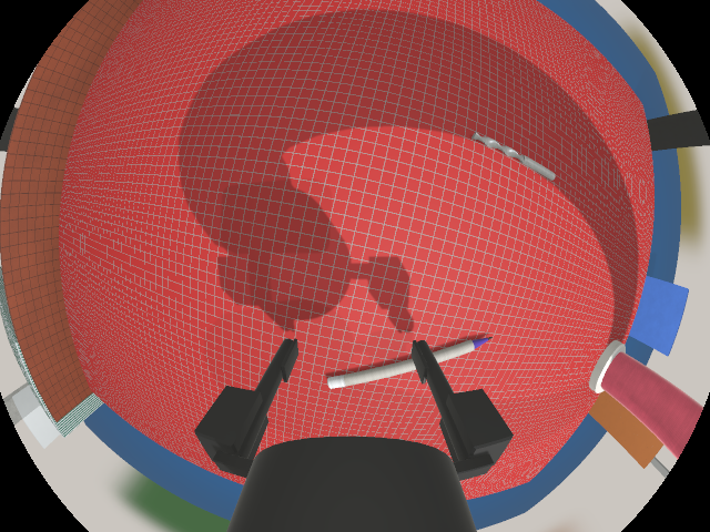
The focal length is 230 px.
Q1. I want to know how far the spot at (483, 361) is from the camera. Give it in centimetres. A rough figure will do. Tell me briefly.
A1. 18 centimetres or so.

Q2. Depth reading at the pen @ (402, 365) (centimetres)? A rough figure will do. Tell me briefly.
A2. Approximately 17 centimetres.

Q3. Let me check the distance from the spot at (609, 299) to the pen @ (402, 365). Give it in centimetres. A rough figure will do. Tell me briefly.
A3. Approximately 30 centimetres.

